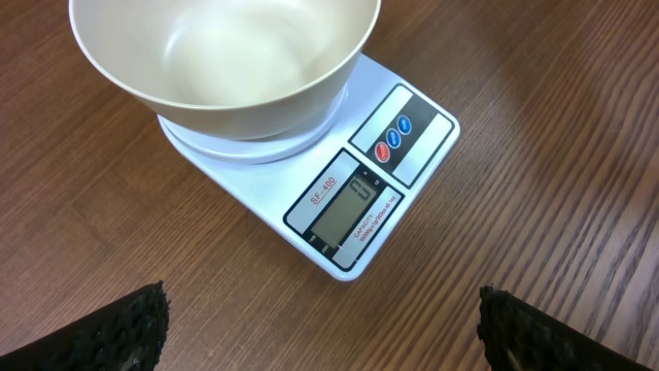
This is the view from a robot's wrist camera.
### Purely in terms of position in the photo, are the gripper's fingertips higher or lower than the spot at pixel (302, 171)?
Lower.

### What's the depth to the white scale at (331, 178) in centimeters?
Approximately 23.0 centimeters.

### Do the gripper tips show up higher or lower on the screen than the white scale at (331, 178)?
Lower.

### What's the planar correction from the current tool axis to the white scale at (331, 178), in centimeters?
Right 0.1 centimeters, down 2.4 centimeters.

